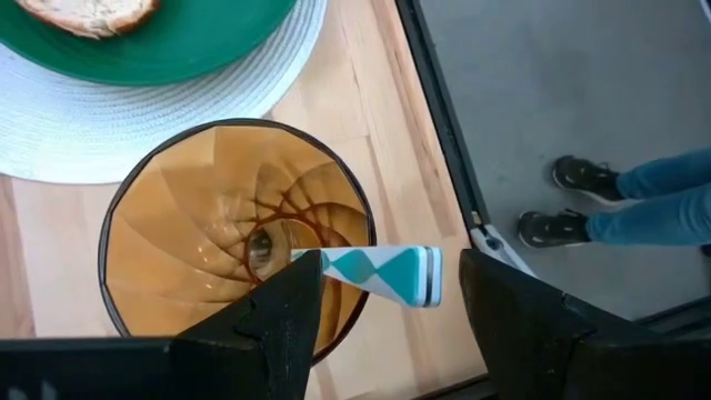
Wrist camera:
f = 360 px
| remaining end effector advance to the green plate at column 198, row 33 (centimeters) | 21.4 |
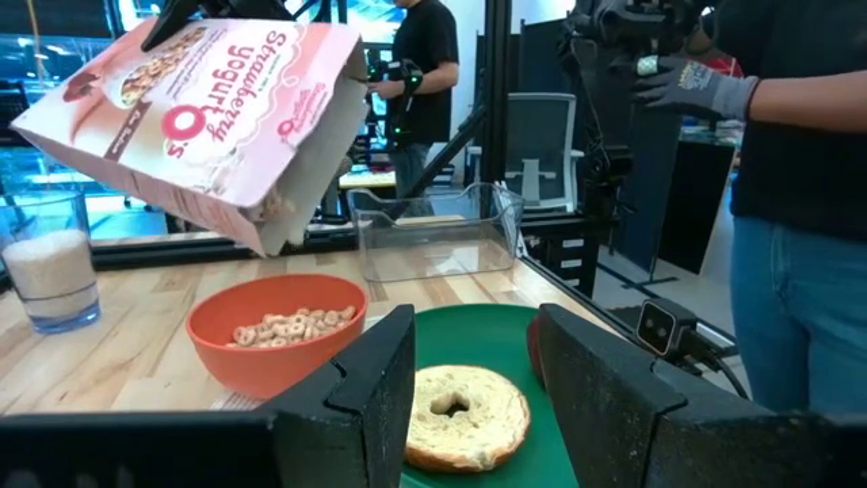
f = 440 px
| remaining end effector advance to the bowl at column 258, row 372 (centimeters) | 17.9 |
